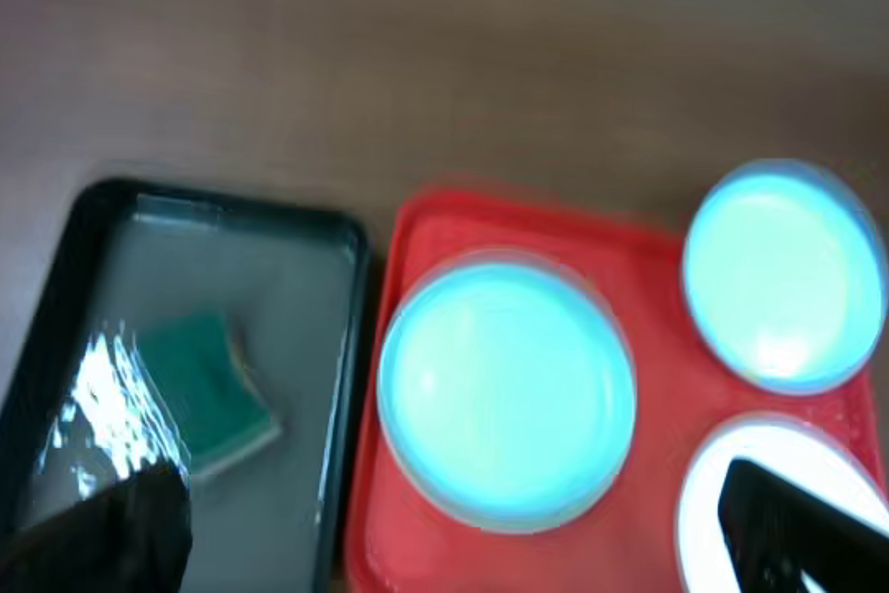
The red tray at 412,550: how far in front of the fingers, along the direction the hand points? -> 0.164 metres in the pointing direction.
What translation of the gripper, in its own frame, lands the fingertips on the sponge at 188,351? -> It's 0.167 metres left, 0.105 metres down and 0.213 metres forward in the gripper's frame.
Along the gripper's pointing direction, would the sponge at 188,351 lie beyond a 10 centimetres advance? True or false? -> True.
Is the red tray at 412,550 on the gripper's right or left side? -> The answer is left.
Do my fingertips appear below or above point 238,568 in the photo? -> The fingertips appear above point 238,568 in the photo.
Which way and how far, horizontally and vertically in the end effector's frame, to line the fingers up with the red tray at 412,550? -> Shift 0.027 metres left and 0.223 metres down.
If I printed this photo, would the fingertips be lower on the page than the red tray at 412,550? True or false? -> False.
